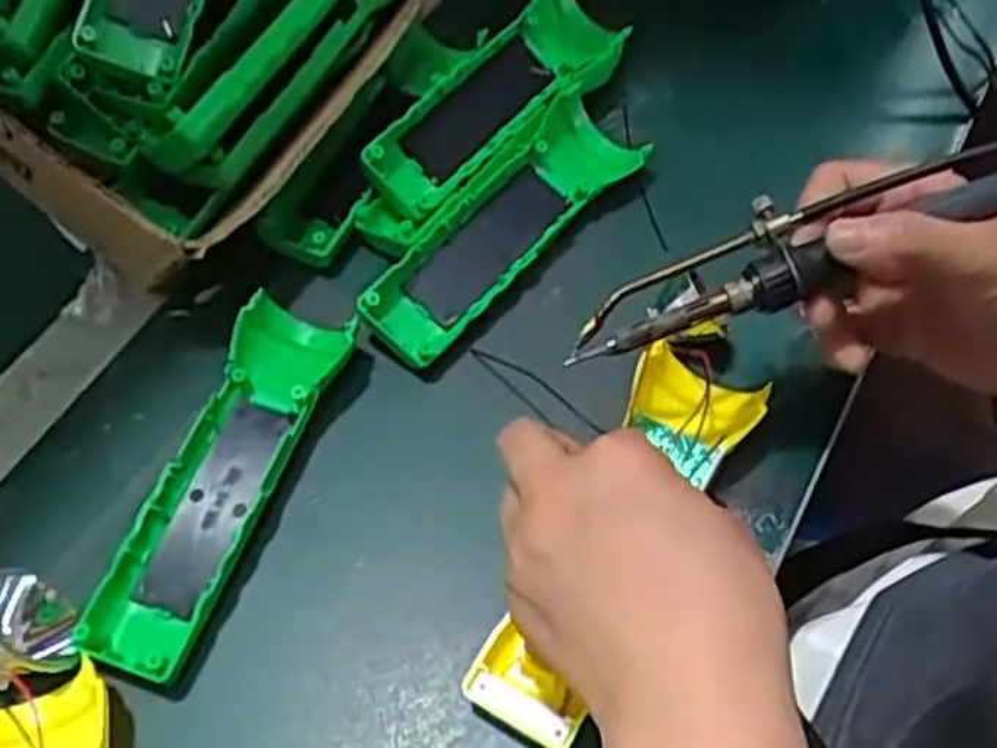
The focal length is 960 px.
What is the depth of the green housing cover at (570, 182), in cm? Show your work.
Opposite edges: (600, 130), (386, 346)
Real size ≈ 14.5 cm
Size in the image = √((600 − 386)² + (346 − 130)²) = 304 px
Distance = focal length × real size ÷ size in the image = 960 × 14.5 ÷ 304 = 45.8 cm
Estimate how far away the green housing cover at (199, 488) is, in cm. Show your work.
Opposite edges: (303, 320), (120, 670)
Real size ≈ 16.3 cm
Size in the image = √((303 − 120)² + (670 − 320)²) = 395 px
Distance = focal length × real size ÷ size in the image = 960 × 16.3 ÷ 395 = 39.6 cm
